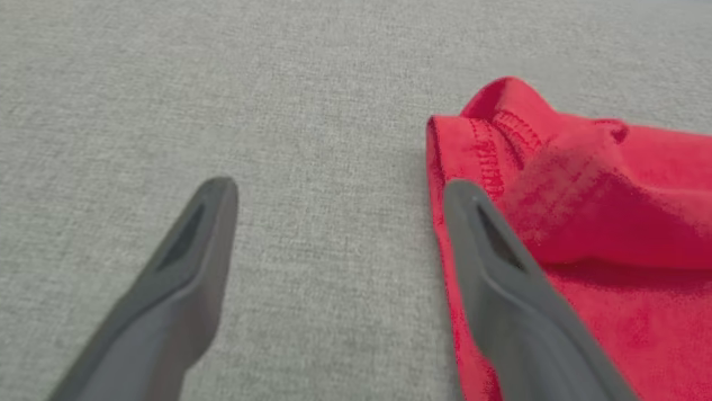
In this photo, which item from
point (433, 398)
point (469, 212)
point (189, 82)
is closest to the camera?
point (469, 212)

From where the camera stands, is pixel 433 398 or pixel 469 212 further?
pixel 433 398

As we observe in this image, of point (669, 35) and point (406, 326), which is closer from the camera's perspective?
point (406, 326)

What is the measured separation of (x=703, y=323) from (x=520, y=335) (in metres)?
0.12

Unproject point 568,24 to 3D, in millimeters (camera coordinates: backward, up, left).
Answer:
(-299, 98, -118)

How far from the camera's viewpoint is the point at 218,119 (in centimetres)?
20.8

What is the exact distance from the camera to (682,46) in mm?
289

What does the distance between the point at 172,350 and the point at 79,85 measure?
0.582 feet

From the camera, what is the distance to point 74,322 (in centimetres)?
14.6

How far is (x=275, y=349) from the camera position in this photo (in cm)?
14.6

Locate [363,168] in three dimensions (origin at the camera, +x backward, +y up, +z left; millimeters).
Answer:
(-196, 11, -3)

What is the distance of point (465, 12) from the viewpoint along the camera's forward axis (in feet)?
0.97

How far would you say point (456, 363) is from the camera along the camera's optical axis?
5.80 inches

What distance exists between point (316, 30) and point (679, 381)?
204mm

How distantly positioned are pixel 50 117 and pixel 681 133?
0.24 m

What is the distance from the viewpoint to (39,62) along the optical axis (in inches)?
8.99

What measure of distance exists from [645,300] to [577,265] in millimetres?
21

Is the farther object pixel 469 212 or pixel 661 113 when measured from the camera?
pixel 661 113

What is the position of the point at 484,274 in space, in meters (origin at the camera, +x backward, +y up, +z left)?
(-0.082, -0.011, -0.019)

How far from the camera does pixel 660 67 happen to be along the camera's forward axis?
26.9 centimetres

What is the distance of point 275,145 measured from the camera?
201mm

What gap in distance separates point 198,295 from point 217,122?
0.442 feet

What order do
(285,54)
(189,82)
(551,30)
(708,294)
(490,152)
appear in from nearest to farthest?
(708,294), (490,152), (189,82), (285,54), (551,30)
